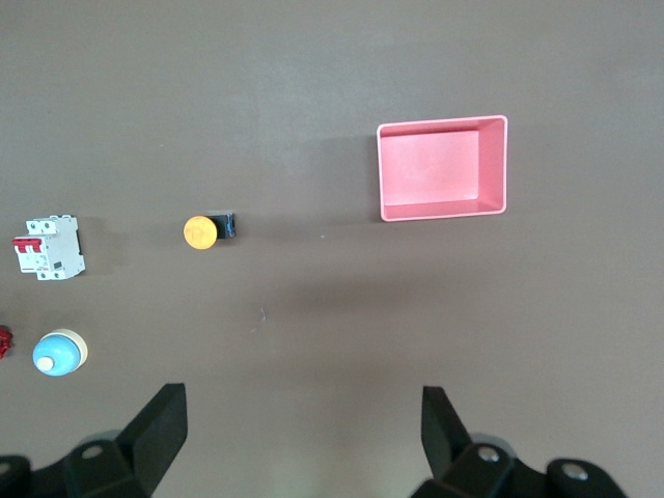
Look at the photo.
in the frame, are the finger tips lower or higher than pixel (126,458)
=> higher
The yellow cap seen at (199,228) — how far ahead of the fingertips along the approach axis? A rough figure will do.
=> about 30 centimeters
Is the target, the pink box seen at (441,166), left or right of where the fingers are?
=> right
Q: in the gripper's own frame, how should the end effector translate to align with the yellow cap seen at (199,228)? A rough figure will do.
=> left: 14 centimeters, up: 5 centimeters
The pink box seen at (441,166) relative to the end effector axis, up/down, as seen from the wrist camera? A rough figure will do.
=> up: 13 centimeters
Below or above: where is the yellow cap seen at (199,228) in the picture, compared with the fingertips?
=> above
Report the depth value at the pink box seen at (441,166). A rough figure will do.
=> about 52 centimeters
